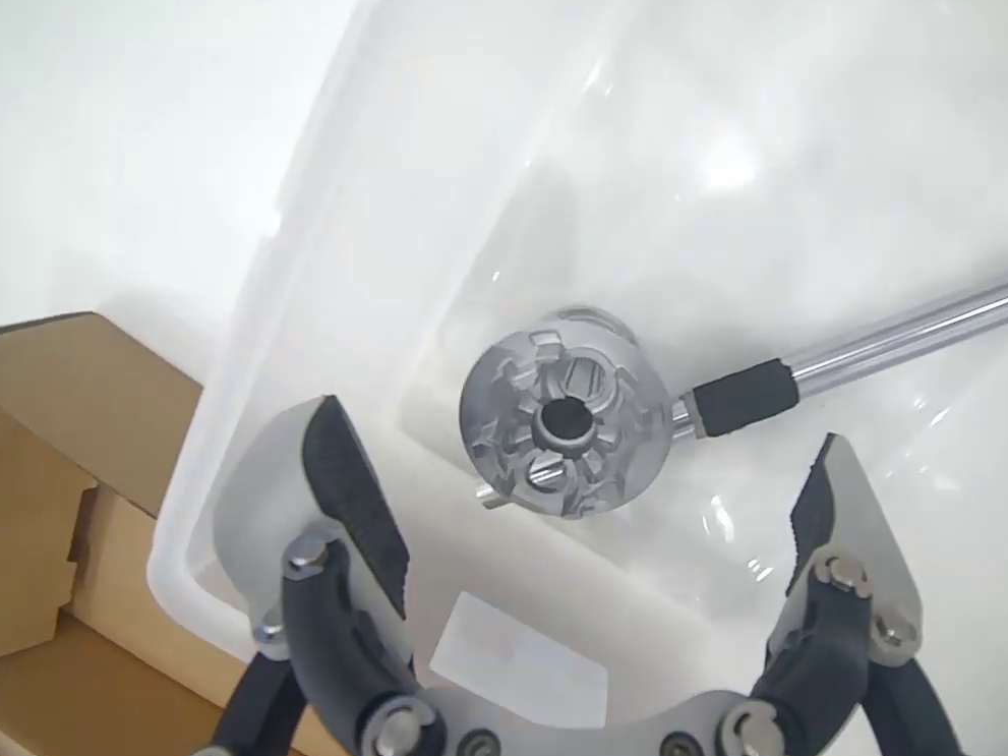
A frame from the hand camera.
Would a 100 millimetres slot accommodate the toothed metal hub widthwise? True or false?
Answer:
true
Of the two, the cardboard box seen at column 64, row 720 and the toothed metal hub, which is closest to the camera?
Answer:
the toothed metal hub
